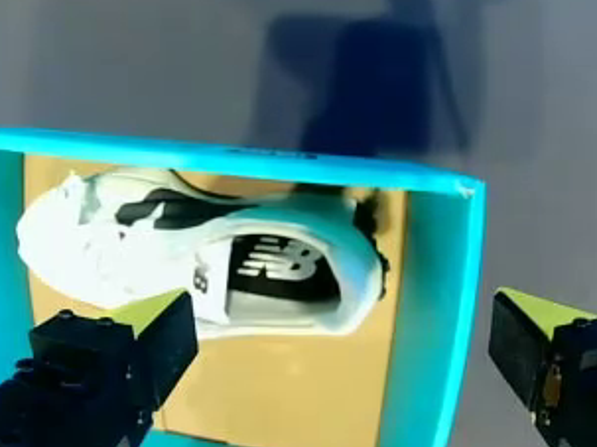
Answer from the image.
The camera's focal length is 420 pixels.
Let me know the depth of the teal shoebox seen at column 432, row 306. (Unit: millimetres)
Looks like 252 mm.
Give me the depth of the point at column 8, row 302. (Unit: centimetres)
The point at column 8, row 302 sits about 33.0 cm away.
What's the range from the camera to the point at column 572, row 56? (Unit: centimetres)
30.0 cm or so.
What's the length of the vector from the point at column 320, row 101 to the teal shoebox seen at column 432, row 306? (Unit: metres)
Roughly 0.178 m.
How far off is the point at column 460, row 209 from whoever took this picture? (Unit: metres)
Depth: 0.209 m.
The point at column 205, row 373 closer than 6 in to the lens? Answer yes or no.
no
